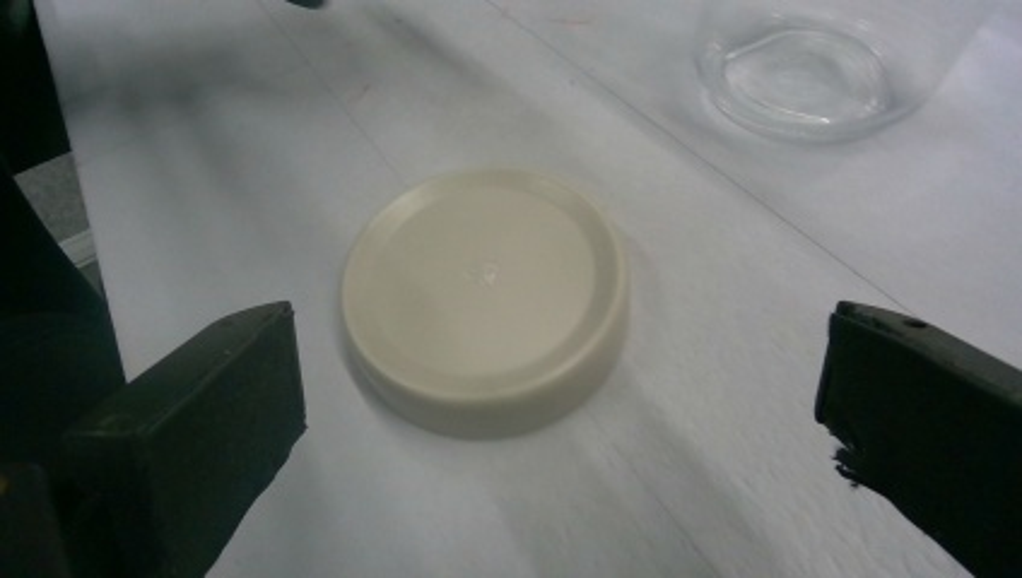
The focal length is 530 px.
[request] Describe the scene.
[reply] A round beige lid lies on a white, paper-like surface between two dark gripper jaws. Part of a clear, transparent container is visible at the upper right. The left edge of the photo is mostly dark, with a bit of grey showing beyond the white surface.
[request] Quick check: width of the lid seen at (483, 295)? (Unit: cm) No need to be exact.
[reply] Close to 8 centimetres.
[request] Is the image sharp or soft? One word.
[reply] Soft
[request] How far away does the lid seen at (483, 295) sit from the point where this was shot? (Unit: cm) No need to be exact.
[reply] I'd say 14 centimetres.
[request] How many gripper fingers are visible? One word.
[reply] Two
